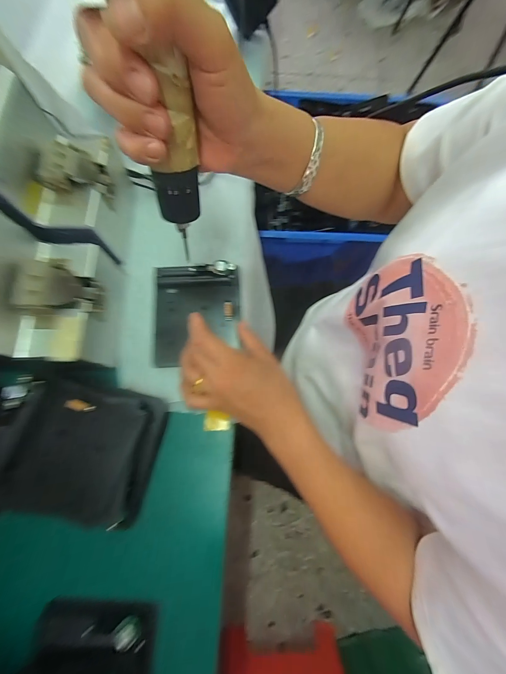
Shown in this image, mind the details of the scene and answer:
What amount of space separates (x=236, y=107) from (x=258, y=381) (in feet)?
0.69

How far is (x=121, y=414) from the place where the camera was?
0.877 feet

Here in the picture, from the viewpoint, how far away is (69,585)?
0.873 feet

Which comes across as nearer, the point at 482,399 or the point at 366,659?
the point at 482,399

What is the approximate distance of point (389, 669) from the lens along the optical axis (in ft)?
2.36

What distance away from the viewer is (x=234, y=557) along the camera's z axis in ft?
2.86

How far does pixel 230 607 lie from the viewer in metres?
0.83

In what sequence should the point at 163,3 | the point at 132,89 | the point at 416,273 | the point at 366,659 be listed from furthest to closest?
the point at 366,659, the point at 416,273, the point at 132,89, the point at 163,3

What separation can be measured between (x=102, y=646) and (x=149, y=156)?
1.333ft

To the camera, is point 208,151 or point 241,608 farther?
point 241,608

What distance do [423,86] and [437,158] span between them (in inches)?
76.50

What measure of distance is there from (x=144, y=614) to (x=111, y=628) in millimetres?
28

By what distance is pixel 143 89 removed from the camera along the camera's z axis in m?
0.14

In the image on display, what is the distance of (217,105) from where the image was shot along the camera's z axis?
0.16 metres

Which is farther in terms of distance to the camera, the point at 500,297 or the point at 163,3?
the point at 500,297

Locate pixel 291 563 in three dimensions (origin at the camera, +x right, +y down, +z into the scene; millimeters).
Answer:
(131, 767, 895)

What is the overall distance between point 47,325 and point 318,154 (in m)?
0.30

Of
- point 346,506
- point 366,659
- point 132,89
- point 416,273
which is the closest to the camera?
point 132,89

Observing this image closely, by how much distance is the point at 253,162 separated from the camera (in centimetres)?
21.6

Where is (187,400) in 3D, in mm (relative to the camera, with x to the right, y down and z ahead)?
(-71, 69, 286)

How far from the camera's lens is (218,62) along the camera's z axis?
14.4cm

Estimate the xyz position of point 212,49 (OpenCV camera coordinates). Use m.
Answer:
(-0.021, -0.150, 0.138)

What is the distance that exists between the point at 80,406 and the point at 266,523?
901 mm
